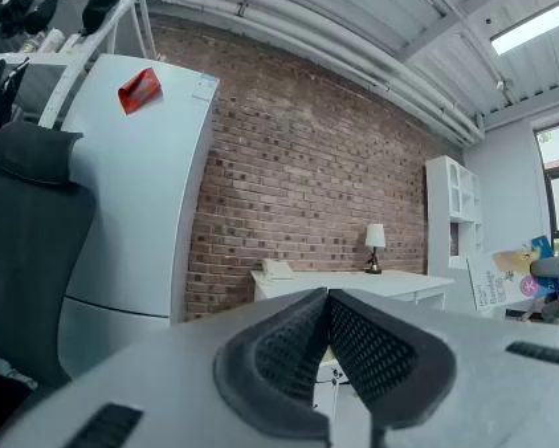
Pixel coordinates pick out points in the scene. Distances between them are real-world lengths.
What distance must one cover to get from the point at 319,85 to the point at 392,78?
719 millimetres

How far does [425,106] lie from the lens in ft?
5.045

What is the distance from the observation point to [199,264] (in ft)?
3.858

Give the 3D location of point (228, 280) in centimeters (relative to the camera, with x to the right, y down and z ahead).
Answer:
(-30.9, 33.9, 122.1)

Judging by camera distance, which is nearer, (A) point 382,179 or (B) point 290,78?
(B) point 290,78

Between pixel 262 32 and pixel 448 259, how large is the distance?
2592mm

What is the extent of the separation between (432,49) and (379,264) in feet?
6.547

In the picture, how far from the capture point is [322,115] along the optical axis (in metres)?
1.420

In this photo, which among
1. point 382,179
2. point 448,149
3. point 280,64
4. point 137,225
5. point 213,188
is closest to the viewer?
point 137,225

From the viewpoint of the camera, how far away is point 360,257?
1500 mm

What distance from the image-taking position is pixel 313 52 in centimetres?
123.4

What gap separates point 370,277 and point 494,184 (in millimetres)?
2393

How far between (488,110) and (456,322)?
142.03 inches

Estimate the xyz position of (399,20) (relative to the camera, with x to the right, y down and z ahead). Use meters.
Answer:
(0.955, -1.754, 0.980)

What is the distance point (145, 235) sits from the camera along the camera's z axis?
1.862 ft

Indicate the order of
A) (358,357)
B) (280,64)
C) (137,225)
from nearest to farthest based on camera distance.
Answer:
(358,357) < (137,225) < (280,64)

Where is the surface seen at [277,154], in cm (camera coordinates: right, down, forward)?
(-2.3, -47.1, 131.5)

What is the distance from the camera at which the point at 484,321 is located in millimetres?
51

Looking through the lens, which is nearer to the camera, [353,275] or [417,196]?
[353,275]

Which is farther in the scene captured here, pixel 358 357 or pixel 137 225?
pixel 137 225

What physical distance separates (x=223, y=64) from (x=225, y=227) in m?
1.157

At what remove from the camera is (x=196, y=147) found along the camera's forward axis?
64.1cm

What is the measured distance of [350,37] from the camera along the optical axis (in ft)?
3.408
